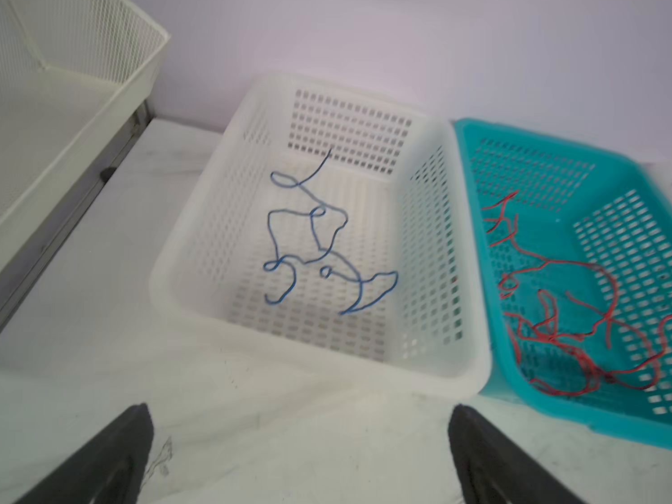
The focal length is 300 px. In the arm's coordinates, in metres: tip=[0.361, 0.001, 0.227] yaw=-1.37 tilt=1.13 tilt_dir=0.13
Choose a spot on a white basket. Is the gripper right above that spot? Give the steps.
White basket: pixel (414, 343)
Going straight down, the gripper lands at: (264, 477)
Offset right in the picture ≈ 0.138 m
Offset up in the picture ≈ 0.101 m
Picture right, in the arm's axes = (cos(yaw), sin(yaw)) = (cos(-1.37), sin(-1.37)) = (0.199, -0.980)
Picture up, in the arm's axes = (-sin(yaw), cos(yaw)) = (0.980, 0.199)
Move = offset right · picture right + offset up · picture up = 0.138 · (0.199, -0.980) + 0.101 · (0.980, 0.199) = (0.126, -0.115) m
Target = tip + move = (0.361, 0.001) + (0.126, -0.115) = (0.487, -0.114) m
Length of the move = √(0.126² + (-0.115)²) = 0.171 m
Lined up (within 0.02 m)? 0.171 ≥ 0.02, so no
